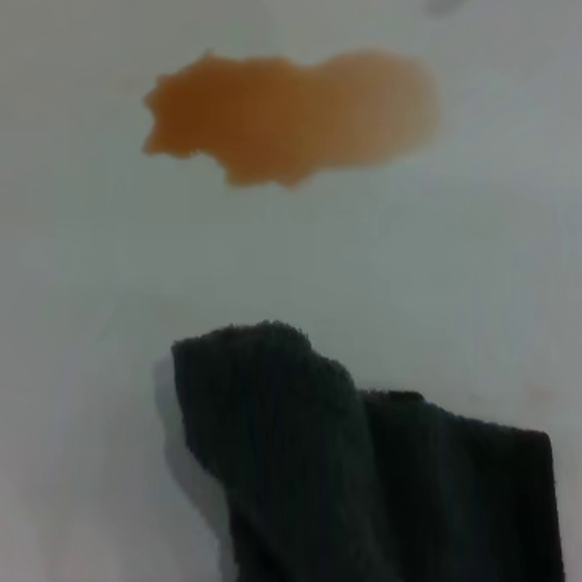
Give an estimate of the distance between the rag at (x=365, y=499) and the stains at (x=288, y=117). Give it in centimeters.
11.2
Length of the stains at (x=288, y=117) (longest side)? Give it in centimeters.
7.9
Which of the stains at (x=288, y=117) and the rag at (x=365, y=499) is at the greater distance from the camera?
stains
